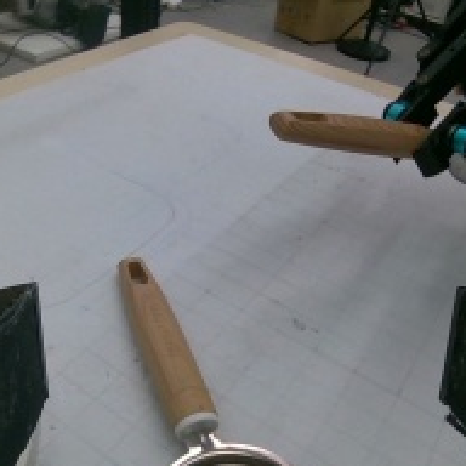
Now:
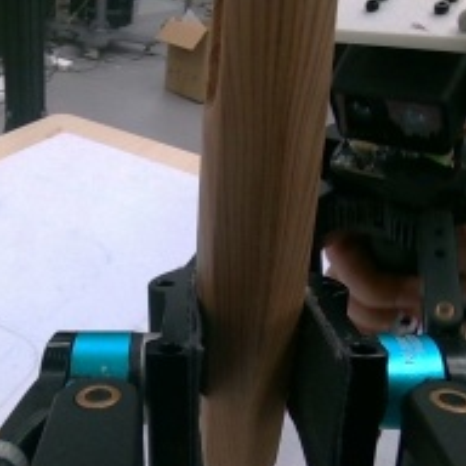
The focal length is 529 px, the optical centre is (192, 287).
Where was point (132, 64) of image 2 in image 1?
[240, 3]
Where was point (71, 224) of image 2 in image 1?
[201, 109]
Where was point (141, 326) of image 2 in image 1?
[272, 194]
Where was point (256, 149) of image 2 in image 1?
out of view
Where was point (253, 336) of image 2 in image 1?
moved
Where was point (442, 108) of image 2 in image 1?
out of view
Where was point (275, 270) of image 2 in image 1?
moved
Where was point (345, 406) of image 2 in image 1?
on the gripper
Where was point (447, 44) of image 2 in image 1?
out of view
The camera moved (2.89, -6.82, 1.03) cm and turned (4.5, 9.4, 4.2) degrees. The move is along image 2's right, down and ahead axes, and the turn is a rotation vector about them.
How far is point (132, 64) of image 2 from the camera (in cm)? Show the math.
In image 1: (240, 3)
Lens distortion: small
With the camera's turn undone = (240, 3) rotated by (-4.5, -9.4, -4.2) degrees = (134, 55)
Disparity in y = 55 − 64 = -9 px, too small to triangulate
Depth ≈ 336.0 cm
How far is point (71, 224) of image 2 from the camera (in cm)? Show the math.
In image 1: (201, 109)
Lens distortion: small
With the camera's turn undone = (201, 109) rotated by (-4.5, -9.4, -4.2) degrees = (103, 155)
Disparity in y = 155 − 224 = -69 px
Pixels from centre = 155 − 287 = -132 px
Depth = (focal length × move down − pixels from centre × move ahead) ÷ disparity = (529 × (-6.82) − (-132) × 1.03) ÷ (-69) = (-3607.78 − (-135.96)) ÷ (-69) = -3471.82 ÷ (-69) = 50.3 cm
